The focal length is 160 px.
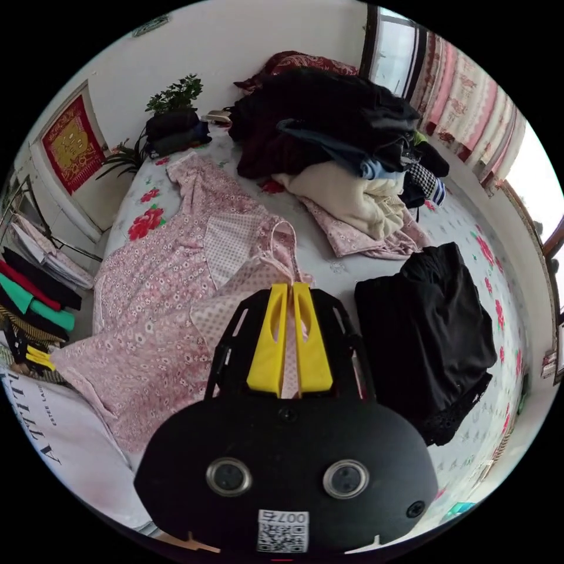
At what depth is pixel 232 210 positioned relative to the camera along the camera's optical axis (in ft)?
1.275

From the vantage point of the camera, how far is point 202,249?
0.339m

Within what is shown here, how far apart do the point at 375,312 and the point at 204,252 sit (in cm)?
35.9

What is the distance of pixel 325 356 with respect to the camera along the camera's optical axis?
0.222ft

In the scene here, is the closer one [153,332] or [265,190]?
[153,332]

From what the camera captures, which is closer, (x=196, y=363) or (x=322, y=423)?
(x=322, y=423)

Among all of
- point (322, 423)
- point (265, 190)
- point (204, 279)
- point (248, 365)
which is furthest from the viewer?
point (265, 190)

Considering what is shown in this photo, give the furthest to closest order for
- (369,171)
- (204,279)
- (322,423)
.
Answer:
1. (204,279)
2. (369,171)
3. (322,423)

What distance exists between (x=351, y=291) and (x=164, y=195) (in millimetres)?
642

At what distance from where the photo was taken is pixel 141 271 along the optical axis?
1.017 ft

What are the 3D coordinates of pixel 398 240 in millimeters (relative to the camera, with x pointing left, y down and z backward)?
(-307, -121, -355)

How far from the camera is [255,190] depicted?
1.433ft

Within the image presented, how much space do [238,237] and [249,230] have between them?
32mm

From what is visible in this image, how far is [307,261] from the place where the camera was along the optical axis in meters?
0.344

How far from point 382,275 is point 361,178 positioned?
217 mm

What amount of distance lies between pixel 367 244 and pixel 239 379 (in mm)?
364

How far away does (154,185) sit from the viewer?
45.4cm

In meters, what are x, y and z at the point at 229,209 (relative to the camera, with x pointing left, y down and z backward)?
(0.137, -0.204, -0.393)

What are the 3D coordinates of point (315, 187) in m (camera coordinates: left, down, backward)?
(-0.081, -0.238, -0.345)

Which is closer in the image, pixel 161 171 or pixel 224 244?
pixel 224 244

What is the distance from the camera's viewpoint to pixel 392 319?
219mm

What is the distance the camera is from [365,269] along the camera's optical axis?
1.122 ft

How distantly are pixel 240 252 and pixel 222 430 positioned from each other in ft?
1.084
